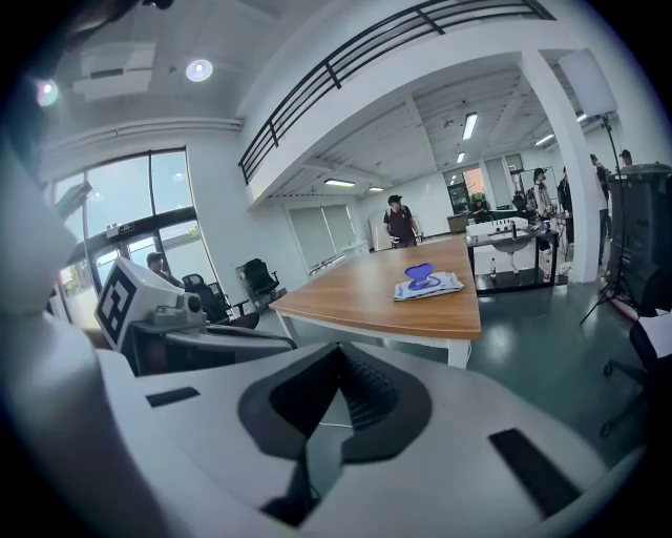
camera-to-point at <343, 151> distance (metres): 2.90
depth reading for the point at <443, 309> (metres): 0.38
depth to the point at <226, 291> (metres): 3.20
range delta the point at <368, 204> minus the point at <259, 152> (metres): 3.48
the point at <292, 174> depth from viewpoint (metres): 3.26
